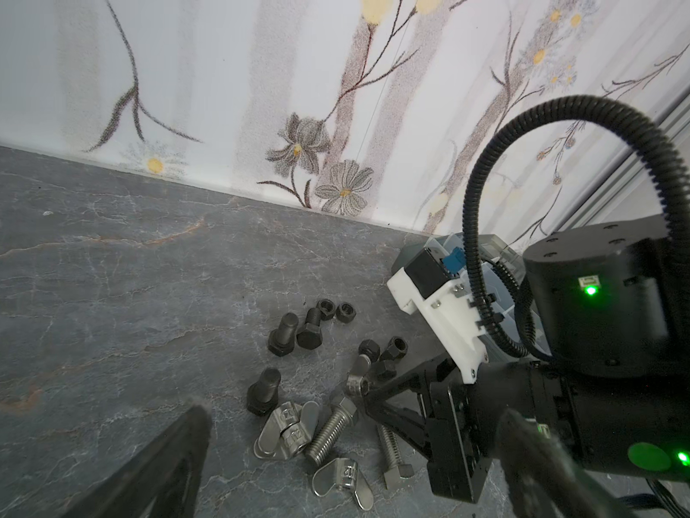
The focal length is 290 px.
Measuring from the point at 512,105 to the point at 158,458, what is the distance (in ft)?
2.03

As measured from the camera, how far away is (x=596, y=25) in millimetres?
441

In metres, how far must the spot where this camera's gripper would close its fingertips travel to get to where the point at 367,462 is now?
0.19

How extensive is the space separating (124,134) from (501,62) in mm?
557

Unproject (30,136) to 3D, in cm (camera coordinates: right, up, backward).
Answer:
(-38.5, 14.1, -36.4)

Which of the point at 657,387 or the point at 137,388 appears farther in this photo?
the point at 137,388

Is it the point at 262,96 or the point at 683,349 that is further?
the point at 262,96

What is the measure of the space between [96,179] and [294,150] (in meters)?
0.25

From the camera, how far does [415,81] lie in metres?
0.43

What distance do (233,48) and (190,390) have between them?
14.23 inches

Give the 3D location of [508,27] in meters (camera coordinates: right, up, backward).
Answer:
(0.242, 0.319, -0.415)

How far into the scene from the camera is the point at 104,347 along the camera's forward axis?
233mm

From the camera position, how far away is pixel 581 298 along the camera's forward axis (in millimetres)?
135

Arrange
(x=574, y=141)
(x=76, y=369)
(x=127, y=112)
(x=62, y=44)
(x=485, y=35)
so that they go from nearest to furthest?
(x=76, y=369)
(x=62, y=44)
(x=127, y=112)
(x=485, y=35)
(x=574, y=141)

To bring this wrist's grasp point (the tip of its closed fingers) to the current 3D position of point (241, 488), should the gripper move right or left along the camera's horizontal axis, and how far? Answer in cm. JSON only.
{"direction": "left", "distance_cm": 7.4}

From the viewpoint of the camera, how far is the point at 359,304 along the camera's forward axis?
0.37m

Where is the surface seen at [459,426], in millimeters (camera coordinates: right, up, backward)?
(70, -94, -174)

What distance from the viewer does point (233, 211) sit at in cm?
40.3

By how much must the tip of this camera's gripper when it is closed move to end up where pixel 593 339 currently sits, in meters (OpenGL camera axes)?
(0.118, 0.014, -0.041)

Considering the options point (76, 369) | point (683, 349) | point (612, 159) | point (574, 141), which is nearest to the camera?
point (683, 349)

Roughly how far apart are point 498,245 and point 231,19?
24.76 inches

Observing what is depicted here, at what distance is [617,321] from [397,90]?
0.41 meters

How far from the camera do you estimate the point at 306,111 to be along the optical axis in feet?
1.39

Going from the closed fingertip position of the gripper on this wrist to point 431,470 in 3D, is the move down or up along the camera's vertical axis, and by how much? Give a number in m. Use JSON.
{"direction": "down", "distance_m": 0.076}

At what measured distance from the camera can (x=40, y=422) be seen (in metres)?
0.19

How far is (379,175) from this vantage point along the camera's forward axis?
518 mm

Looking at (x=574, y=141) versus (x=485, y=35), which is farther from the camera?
(x=574, y=141)
